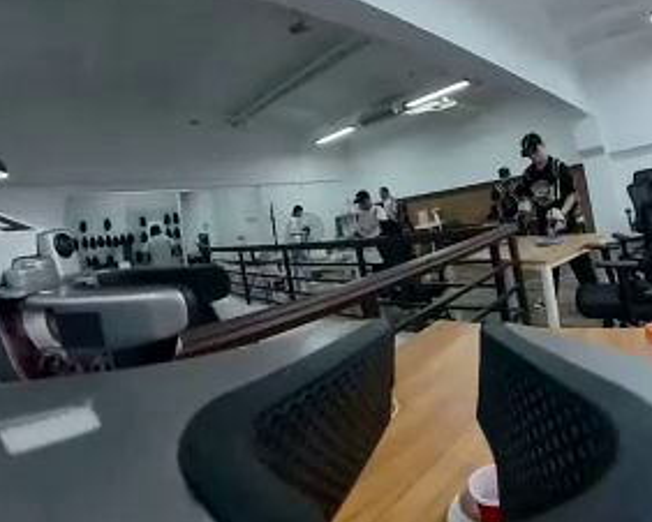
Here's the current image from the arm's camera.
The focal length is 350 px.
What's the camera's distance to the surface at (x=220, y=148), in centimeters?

~670.2 cm

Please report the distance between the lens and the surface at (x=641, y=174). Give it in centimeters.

~306.6 cm

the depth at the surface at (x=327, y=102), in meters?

~6.212 m

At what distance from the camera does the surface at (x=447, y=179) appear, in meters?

~6.517 m

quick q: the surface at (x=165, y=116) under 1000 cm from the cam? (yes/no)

yes

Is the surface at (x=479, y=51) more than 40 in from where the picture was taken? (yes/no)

yes

